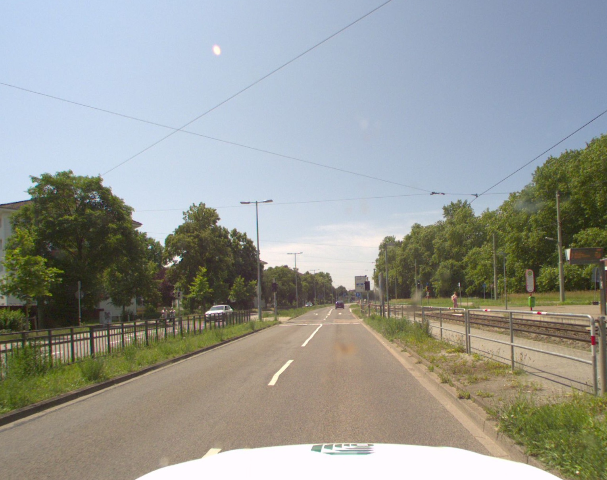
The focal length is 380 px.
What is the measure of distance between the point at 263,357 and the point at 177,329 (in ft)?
22.1

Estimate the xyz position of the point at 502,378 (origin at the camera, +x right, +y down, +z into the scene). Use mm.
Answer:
(3000, 2043, 5326)

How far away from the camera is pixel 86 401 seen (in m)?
6.08

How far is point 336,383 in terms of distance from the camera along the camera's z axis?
6.67 metres

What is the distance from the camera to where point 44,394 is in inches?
242

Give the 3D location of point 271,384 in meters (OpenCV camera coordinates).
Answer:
(-0.56, 2.58, 6.75)

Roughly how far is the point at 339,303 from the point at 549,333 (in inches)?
2221

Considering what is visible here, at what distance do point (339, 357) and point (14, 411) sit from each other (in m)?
6.58

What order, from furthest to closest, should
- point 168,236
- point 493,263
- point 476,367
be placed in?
point 493,263 > point 168,236 > point 476,367

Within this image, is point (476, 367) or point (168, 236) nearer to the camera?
point (476, 367)

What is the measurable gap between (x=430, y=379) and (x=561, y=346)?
473cm

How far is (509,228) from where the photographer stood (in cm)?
6791

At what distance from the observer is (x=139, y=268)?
47903mm

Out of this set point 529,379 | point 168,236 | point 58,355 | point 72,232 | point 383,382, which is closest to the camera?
point 529,379

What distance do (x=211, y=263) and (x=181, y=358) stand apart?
2540 inches

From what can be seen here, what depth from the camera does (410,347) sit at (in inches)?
376

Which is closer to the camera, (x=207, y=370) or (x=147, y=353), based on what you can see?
(x=207, y=370)

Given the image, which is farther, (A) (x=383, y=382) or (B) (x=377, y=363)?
(B) (x=377, y=363)

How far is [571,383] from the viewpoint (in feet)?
15.0

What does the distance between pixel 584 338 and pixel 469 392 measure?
7.92 metres

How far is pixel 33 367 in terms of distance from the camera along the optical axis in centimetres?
734

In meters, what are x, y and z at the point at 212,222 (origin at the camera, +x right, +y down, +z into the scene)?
(-14.44, -2.47, 65.30)

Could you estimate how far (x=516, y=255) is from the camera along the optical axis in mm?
60414
